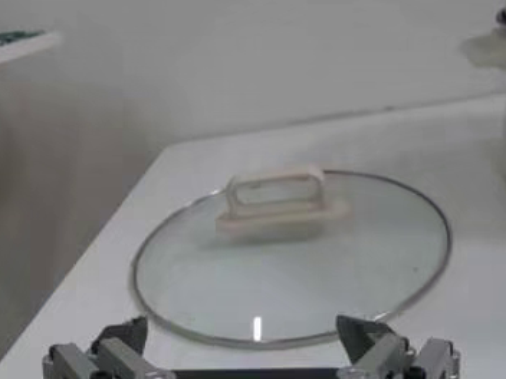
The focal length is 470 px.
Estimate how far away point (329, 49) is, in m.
0.69
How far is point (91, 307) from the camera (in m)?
0.40
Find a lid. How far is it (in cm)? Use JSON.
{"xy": [293, 254], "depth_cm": 41.0}
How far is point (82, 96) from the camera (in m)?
0.78
